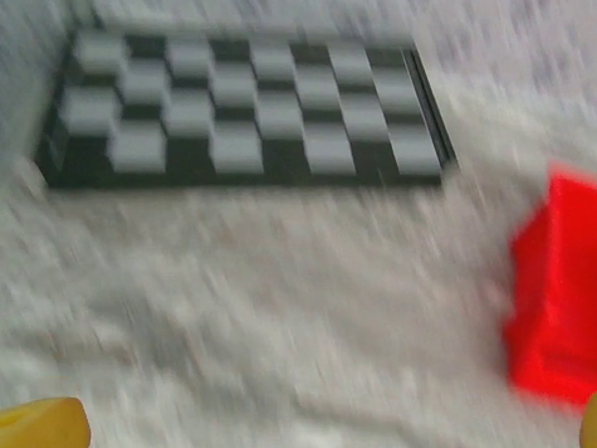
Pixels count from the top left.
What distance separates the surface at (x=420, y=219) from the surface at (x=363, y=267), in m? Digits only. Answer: 0.079
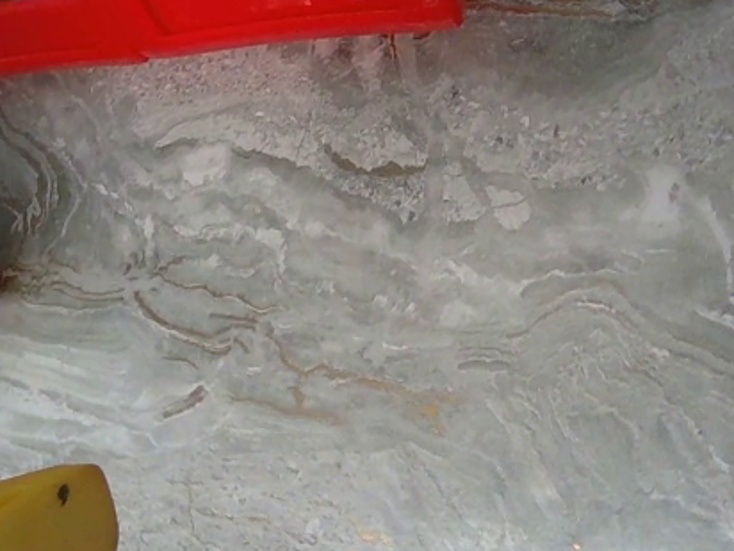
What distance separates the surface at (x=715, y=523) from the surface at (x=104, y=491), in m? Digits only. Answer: 0.164
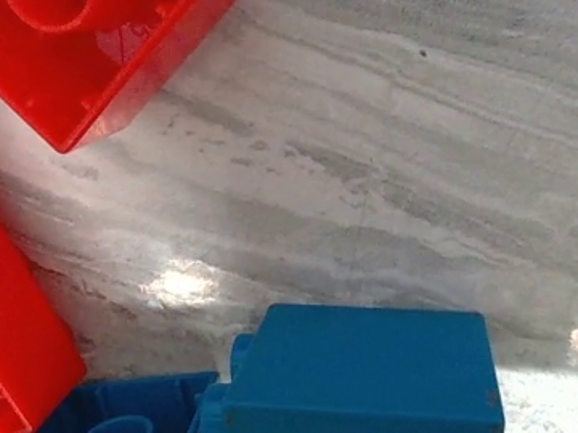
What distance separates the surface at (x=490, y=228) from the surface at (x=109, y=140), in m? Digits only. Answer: 0.066
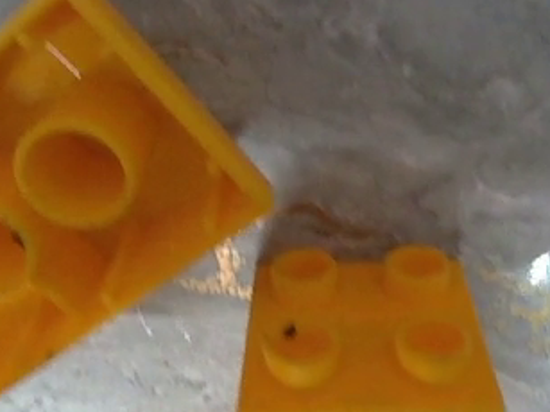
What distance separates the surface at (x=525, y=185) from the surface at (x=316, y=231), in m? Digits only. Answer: 0.032
